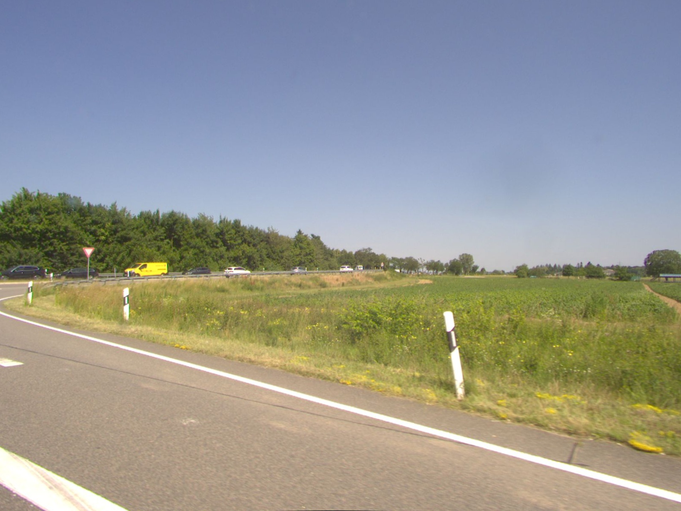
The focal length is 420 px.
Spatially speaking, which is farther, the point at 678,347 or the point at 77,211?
the point at 77,211

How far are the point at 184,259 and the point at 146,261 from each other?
667cm

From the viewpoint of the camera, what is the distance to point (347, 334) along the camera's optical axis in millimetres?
9783

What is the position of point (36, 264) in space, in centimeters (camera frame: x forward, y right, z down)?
(4735, -3496, 101)

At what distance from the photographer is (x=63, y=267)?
163 ft

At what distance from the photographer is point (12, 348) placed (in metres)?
7.53

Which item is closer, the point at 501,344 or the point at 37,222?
the point at 501,344

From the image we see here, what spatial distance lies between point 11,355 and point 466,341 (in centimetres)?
805

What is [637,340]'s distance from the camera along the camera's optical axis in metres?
8.14

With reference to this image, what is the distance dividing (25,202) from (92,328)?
50.3 metres

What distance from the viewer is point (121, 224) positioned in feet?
189

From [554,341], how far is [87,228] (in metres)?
60.4

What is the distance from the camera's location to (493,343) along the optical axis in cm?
805

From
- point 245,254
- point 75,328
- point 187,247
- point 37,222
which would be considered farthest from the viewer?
point 245,254

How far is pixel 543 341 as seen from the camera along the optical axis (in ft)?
28.1

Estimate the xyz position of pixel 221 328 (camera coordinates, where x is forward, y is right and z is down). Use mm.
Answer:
(12063, -3461, 2047)

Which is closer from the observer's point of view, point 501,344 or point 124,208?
point 501,344

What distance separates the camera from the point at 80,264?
50.9m

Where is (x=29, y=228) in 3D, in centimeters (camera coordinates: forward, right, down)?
(4695, -3550, -294)

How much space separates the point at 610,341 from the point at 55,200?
58025mm

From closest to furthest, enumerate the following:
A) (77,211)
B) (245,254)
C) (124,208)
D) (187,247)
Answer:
(77,211), (124,208), (187,247), (245,254)

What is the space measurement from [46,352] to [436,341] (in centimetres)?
756

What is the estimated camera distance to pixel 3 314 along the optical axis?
13.7 m
